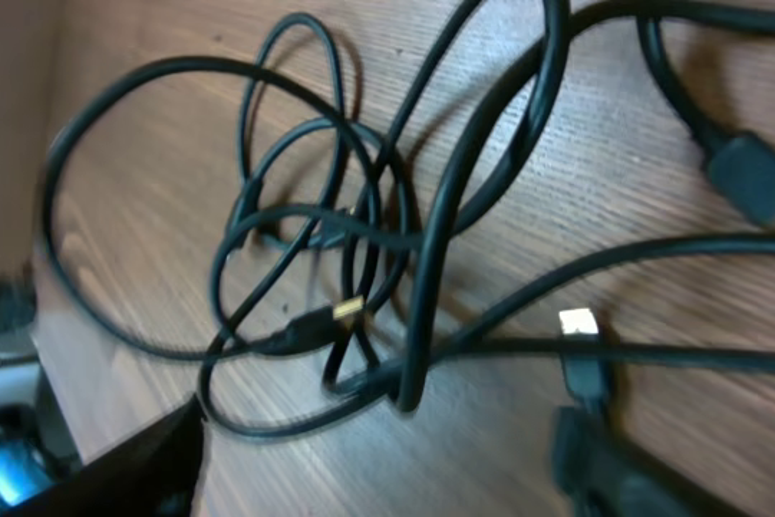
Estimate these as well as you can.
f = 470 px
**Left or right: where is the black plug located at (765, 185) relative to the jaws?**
right

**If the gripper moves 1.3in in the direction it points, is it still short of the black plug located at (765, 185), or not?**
yes

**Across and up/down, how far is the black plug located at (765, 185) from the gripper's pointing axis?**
3.8in right and 1.5in up

